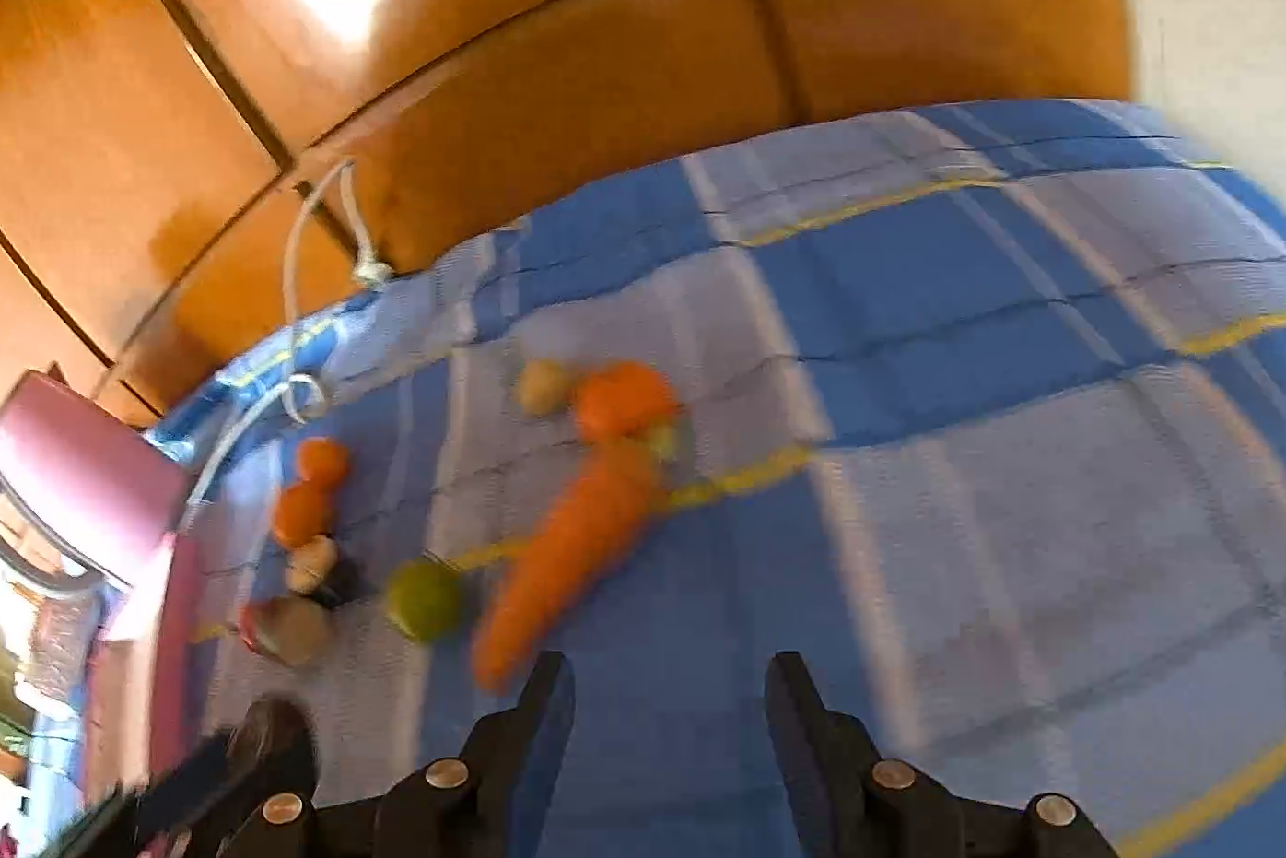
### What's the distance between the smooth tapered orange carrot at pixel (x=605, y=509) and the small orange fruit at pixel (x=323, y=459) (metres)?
~0.209 m

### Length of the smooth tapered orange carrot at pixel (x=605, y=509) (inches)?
~3.9 in

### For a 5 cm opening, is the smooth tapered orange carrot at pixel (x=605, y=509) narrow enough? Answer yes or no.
Yes

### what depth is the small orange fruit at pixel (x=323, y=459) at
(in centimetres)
~28.6 cm

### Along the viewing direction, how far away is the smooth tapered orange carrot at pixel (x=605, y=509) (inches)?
~7.2 in

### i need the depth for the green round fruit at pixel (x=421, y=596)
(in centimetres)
~19.4 cm

